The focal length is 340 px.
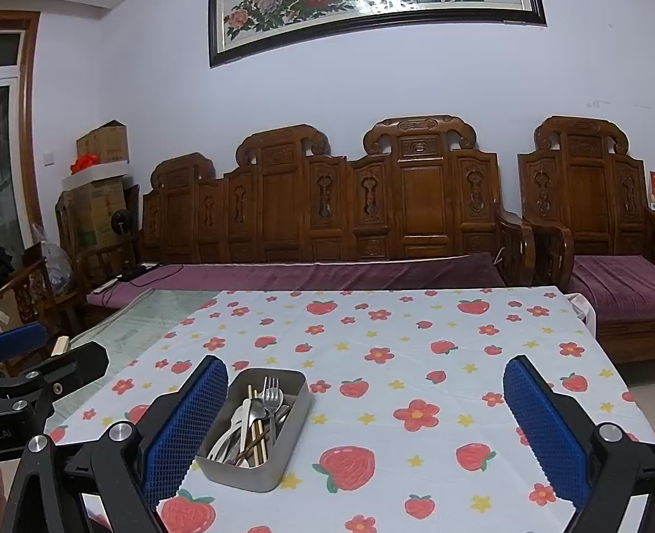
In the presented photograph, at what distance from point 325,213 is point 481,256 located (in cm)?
75.3

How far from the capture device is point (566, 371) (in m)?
0.472

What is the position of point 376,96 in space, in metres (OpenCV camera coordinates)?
(0.217, -0.809, 1.475)

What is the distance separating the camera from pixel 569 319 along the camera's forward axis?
619mm

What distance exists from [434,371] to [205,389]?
53.7 centimetres

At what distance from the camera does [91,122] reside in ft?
6.745

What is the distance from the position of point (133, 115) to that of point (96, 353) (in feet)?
8.095

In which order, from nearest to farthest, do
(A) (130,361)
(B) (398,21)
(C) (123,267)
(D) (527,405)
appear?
(D) (527,405) → (A) (130,361) → (B) (398,21) → (C) (123,267)

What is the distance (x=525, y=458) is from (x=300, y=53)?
1.834 m

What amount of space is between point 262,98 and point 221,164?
1.450 ft

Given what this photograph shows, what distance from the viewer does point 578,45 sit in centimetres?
105.0

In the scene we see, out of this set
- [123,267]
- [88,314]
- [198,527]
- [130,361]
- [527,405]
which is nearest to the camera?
[527,405]

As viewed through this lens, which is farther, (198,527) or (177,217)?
(177,217)

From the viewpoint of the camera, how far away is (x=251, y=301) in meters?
0.977

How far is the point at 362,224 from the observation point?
1.578 metres

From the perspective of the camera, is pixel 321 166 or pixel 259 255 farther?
pixel 259 255

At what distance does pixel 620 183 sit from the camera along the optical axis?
44.31 inches

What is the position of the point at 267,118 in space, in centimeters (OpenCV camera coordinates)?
(-33.0, -77.5, 167.5)

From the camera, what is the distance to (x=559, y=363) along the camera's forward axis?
49.8 cm

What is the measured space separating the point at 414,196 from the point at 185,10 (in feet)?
6.209

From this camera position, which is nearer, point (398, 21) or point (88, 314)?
point (398, 21)

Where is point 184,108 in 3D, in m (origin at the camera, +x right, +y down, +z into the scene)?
(-0.905, -0.958, 1.812)

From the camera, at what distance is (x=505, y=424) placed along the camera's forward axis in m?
0.407
